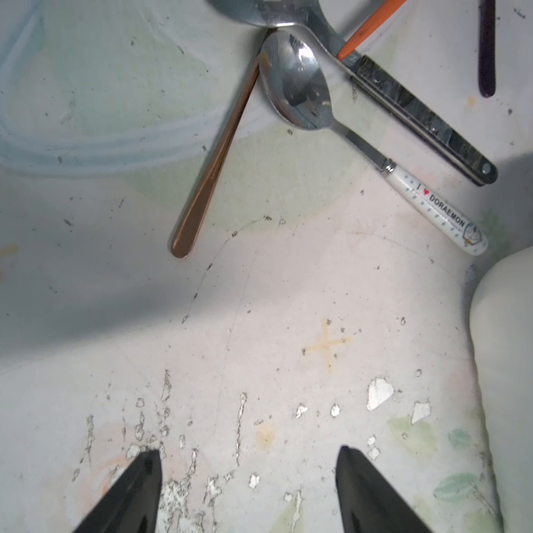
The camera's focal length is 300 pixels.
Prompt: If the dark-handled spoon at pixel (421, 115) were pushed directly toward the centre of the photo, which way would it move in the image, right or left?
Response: Left.

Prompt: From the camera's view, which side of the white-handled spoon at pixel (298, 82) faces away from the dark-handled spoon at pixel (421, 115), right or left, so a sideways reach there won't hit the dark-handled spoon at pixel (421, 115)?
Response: Left.

